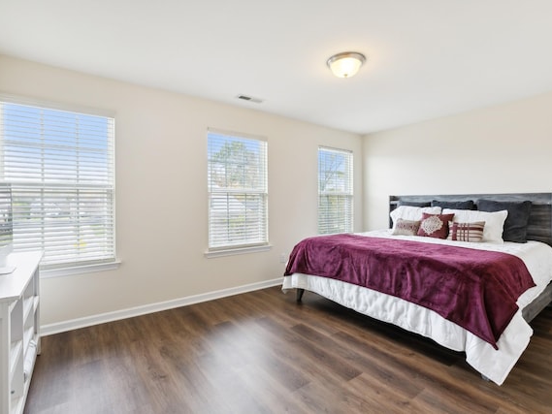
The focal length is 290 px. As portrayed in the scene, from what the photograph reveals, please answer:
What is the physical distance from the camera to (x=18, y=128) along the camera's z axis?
2551 millimetres

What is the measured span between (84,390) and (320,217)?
354 cm

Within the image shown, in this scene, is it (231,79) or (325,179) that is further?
(325,179)

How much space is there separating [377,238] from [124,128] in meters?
3.07

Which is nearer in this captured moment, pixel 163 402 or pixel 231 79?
pixel 163 402

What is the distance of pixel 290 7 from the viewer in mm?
1842

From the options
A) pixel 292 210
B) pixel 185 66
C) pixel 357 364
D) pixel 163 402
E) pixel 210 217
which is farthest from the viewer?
pixel 292 210

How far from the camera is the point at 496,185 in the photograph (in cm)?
357

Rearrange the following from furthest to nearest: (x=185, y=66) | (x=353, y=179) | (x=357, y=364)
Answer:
(x=353, y=179) → (x=185, y=66) → (x=357, y=364)

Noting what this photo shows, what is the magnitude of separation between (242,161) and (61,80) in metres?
1.97

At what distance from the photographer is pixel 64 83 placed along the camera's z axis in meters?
2.72

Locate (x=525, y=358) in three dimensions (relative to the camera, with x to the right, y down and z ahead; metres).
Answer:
(1.88, 1.14, 2.09)

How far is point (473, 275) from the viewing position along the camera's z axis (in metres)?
1.99

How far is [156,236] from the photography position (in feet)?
10.4

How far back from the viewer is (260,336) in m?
2.54

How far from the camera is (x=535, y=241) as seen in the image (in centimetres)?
312

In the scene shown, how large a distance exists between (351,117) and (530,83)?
199 cm

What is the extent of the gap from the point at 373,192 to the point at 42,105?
4568 millimetres

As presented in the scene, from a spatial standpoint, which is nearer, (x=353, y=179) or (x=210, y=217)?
(x=210, y=217)

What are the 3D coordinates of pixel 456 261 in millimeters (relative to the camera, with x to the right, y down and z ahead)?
(1395, 419, 2165)

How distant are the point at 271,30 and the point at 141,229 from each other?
230cm

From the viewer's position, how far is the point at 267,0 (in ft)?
5.86

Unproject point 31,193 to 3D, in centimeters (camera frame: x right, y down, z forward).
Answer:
(-215, -12, 260)
